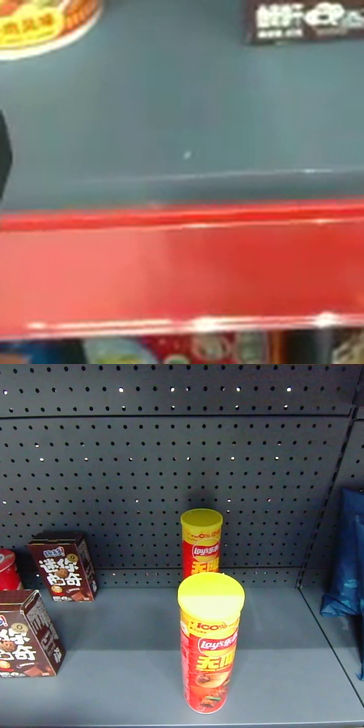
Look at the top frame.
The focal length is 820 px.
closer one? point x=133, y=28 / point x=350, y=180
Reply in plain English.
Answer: It's point x=350, y=180.
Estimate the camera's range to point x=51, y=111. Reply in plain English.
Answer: Somewhere near 282 mm.
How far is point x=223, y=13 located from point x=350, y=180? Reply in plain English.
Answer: 101 mm
